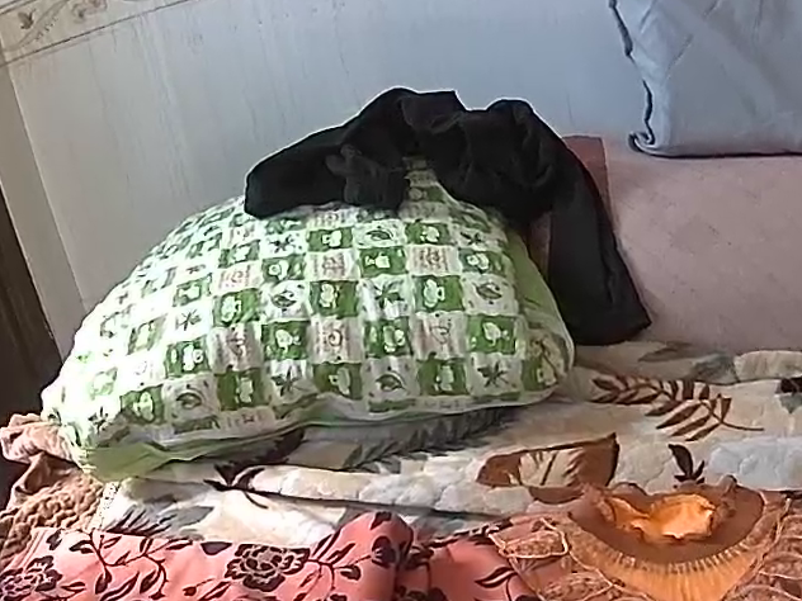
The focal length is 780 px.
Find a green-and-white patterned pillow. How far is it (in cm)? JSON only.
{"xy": [249, 329], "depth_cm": 72.3}
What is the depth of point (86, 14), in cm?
108.2
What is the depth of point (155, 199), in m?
1.232
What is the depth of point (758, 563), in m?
0.527
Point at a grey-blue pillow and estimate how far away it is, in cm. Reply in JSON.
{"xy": [792, 14], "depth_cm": 72.6}
